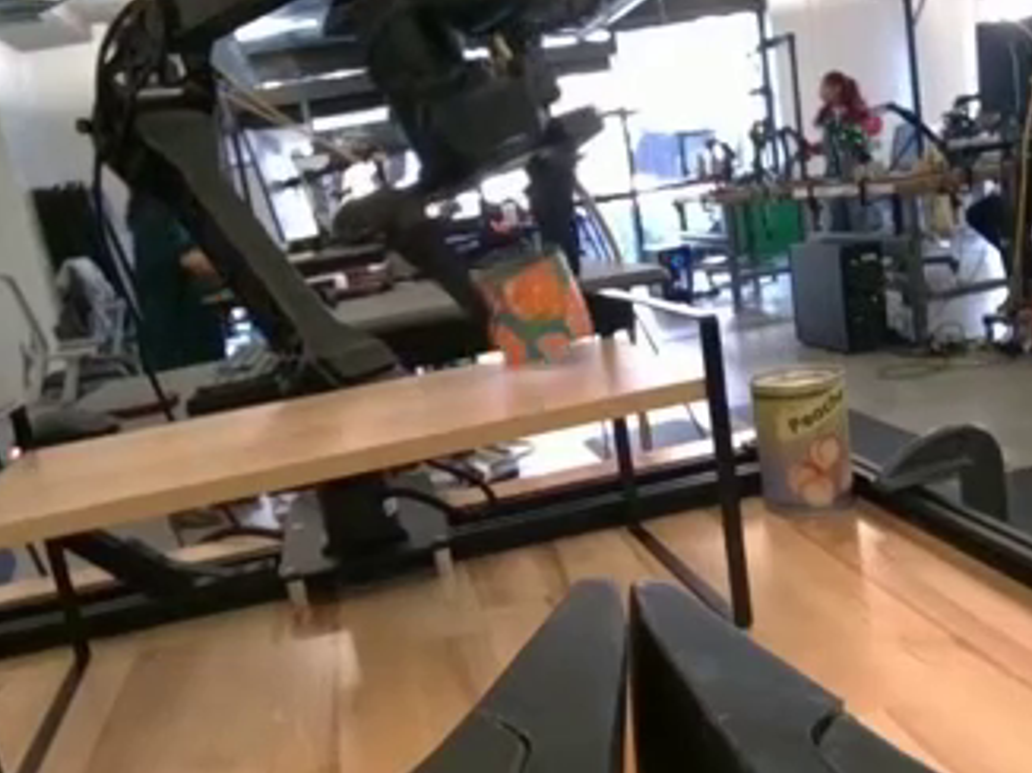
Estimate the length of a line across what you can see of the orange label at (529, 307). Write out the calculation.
Physical size ≈ 6.1 cm
Endpoints: (488, 321), (581, 290)
Size in pixels = √((581 − 488)² + (321 − 290)²) = 98 px
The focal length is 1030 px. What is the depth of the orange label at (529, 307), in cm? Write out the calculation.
Depth = focal length × physical size / size in pixels = 1030 × 6.1 / 98 = 64.1 cm
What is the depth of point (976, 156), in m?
4.478
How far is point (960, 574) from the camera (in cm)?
60.8
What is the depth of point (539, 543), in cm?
78.1
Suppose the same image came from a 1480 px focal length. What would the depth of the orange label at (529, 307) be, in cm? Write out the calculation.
Depth = focal length × physical size / size in pixels = 1480 × 6.1 / 98 = 92.1 cm
